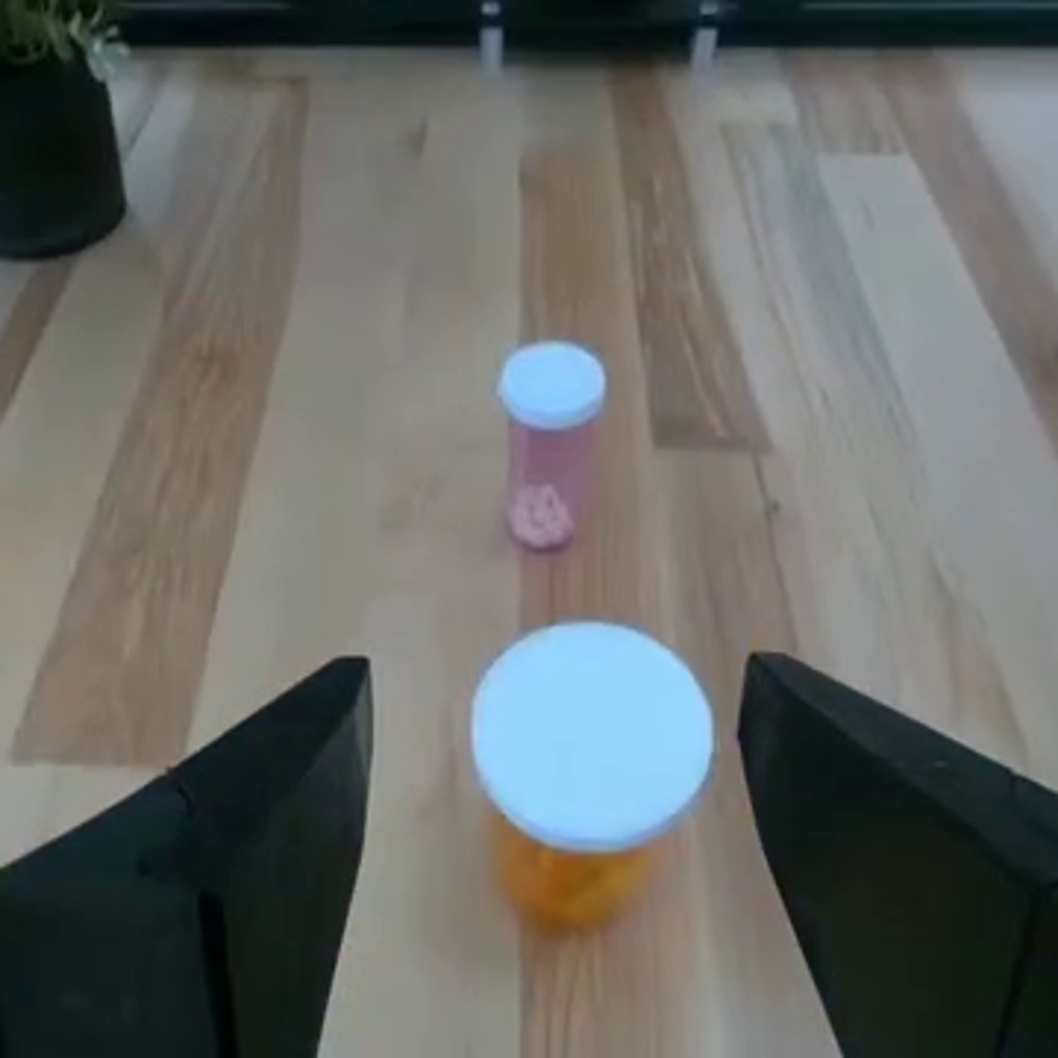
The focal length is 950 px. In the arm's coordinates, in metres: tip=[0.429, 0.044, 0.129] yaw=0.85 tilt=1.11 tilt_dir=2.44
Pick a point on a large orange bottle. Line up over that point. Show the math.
Large orange bottle: at (592, 771)
Where the gripper would land: (534, 1038)
Gap right in the picture ≈ 0.010 m
Gap up in the picture ≈ 0.025 m
Picture right, in the arm's axes = (cos(yaw), sin(yaw)) = (cos(0.85), sin(0.85)) = (0.660, 0.751)
Picture up, in the arm's axes = (-sin(yaw), cos(yaw)) = (-0.751, 0.660)
Move = gap right × picture right + gap up × picture up = 0.010 × (0.660, 0.751) + 0.025 × (-0.751, 0.660) = (-0.012, 0.024) m
Goal = tip + move = (0.429, 0.044) + (-0.012, 0.024) = (0.417, 0.068) m
Distance to move = √((-0.012)² + 0.024²) = 0.027 m
Lined up before the move (within 0.02 m)? 0.027 ≥ 0.02, so no
